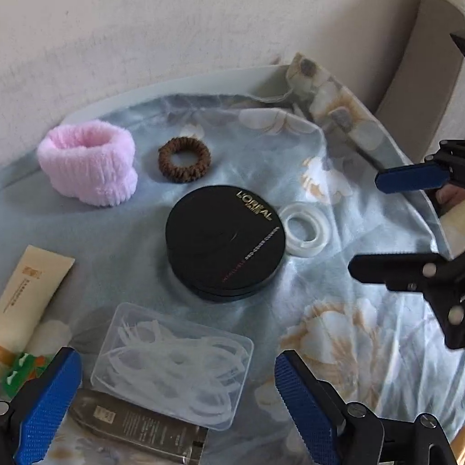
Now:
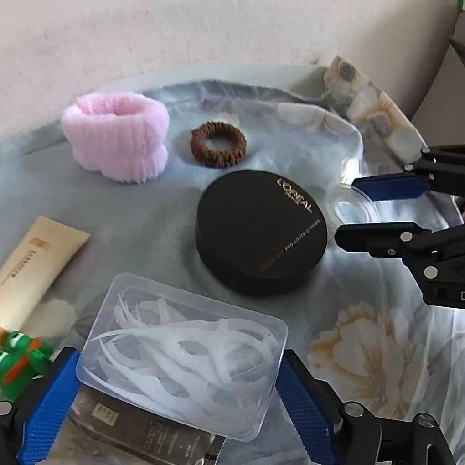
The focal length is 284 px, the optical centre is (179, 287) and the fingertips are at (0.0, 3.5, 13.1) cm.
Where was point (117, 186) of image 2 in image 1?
[94, 210]
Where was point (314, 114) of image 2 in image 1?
[275, 118]
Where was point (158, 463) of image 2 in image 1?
[154, 453]
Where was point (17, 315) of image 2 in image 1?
[20, 338]
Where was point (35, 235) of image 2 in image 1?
[27, 265]
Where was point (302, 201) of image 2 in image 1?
[261, 211]
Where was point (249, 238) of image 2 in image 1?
[214, 251]
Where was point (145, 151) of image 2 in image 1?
[115, 178]
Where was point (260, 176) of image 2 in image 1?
[221, 191]
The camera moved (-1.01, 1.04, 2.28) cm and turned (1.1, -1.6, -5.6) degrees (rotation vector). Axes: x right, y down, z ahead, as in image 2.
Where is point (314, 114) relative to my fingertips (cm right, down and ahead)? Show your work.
In image 1: (275, 118)
Lens distortion: too large to triangulate
Depth ≈ 21.5 cm
Right of the camera ≈ 13.0 cm
Down from the camera ≈ -16.7 cm
From the fingertips = (right, down, depth) - fingertips = (13.0, -16.7, 21.5) - (0.0, 3.5, 13.1) = (13.0, -20.2, 8.4) cm
Between the fingers? no
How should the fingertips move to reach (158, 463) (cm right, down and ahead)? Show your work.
In image 1: (154, 453)
Lens distortion: too large to triangulate
Depth ≈ 11.9 cm
Right of the camera ≈ -1.0 cm
Down from the camera ≈ 8.6 cm
From the fingertips = (right, down, depth) - fingertips = (-1.0, 8.6, 11.9) - (0.0, 3.5, 13.1) = (-1.0, 5.1, -1.2) cm
Between the fingers? no
